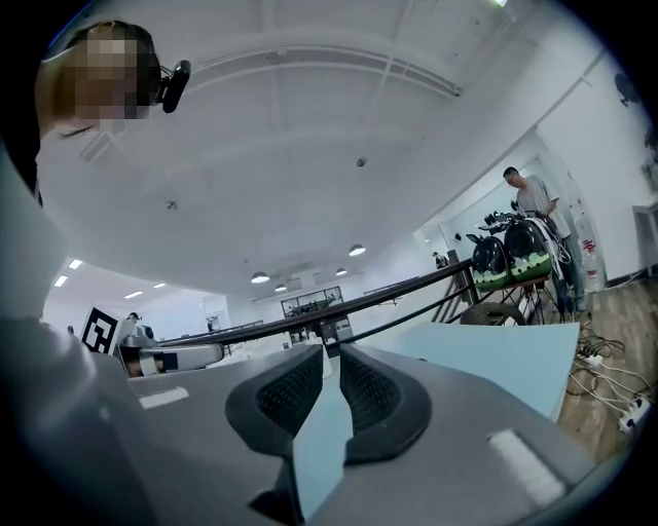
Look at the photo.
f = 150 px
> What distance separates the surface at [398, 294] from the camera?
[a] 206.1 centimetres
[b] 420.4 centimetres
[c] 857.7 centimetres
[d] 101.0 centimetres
[d] 101.0 centimetres
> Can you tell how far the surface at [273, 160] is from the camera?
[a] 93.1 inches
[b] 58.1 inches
[a] 93.1 inches
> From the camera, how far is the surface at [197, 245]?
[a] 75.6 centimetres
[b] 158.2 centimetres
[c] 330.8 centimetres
[c] 330.8 centimetres
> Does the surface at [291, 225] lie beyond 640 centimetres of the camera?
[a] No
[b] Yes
[a] No
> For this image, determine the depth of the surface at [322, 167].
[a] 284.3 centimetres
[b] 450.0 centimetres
[a] 284.3 centimetres
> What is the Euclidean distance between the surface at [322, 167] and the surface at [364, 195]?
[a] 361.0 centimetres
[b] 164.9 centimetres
[b] 164.9 centimetres
